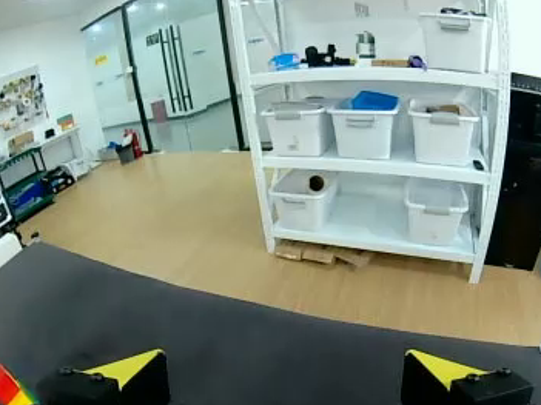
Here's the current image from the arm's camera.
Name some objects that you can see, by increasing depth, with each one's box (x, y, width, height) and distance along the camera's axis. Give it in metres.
1. white plastic bin: [419, 12, 70, 60]; 0.940 m
2. white plastic bin: [408, 99, 71, 67]; 1.213 m
3. white metal shelf: [250, 66, 248, 23]; 1.314 m
4. white metal shelf: [262, 146, 230, 39]; 1.316 m
5. white plastic bin: [328, 99, 71, 60]; 1.327 m
6. white plastic bin: [405, 179, 64, 66]; 1.378 m
7. white plastic bin: [260, 102, 71, 54]; 1.415 m
8. white plastic bin: [271, 169, 67, 62]; 1.650 m
9. white metal shelf: [273, 194, 203, 69]; 1.734 m

